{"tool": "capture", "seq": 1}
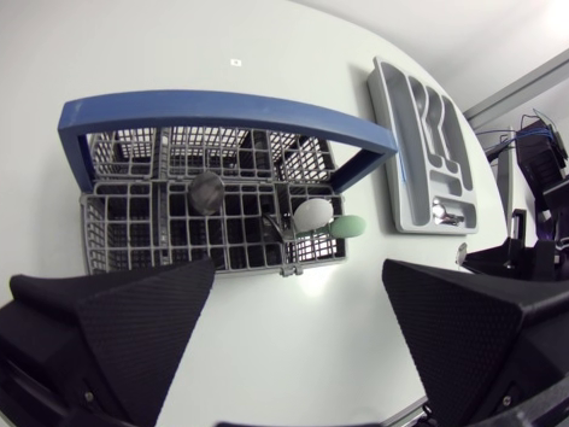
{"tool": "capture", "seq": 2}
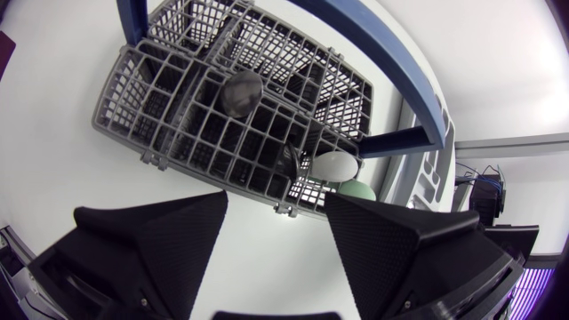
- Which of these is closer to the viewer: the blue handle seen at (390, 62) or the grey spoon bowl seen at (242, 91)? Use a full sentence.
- Of the blue handle seen at (390, 62) and the grey spoon bowl seen at (242, 91), the lower depth value goes to the blue handle.
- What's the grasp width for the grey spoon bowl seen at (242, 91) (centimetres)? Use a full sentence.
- The real-world width of the grey spoon bowl seen at (242, 91) is close to 3.3 centimeters.
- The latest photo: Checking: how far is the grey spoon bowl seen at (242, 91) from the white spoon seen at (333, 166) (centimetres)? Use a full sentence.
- The 3D distance between the grey spoon bowl seen at (242, 91) and the white spoon seen at (333, 166) comes to 8.0 centimeters.
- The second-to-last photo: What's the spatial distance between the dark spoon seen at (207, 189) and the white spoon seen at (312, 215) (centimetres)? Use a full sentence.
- The Euclidean distance from the dark spoon seen at (207, 189) to the white spoon seen at (312, 215) measures 8.1 centimeters.
